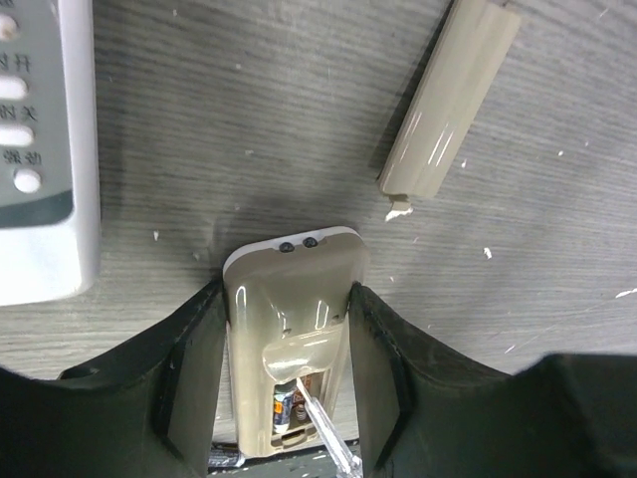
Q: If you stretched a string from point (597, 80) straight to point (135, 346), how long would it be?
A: Between point (597, 80) and point (135, 346), the distance is 16.2 centimetres.
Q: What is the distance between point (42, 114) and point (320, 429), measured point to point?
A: The real-world distance between point (42, 114) and point (320, 429) is approximately 15.5 centimetres.
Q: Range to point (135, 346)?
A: From the look of it, point (135, 346) is 8.6 centimetres from the camera.
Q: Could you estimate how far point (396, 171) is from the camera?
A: The camera sees point (396, 171) at a depth of 13.0 centimetres.
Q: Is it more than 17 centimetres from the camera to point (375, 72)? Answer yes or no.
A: no
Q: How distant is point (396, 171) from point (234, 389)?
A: The Euclidean distance from point (234, 389) to point (396, 171) measures 10.1 centimetres.
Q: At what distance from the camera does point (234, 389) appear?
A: From the lens, point (234, 389) is about 16.2 centimetres away.
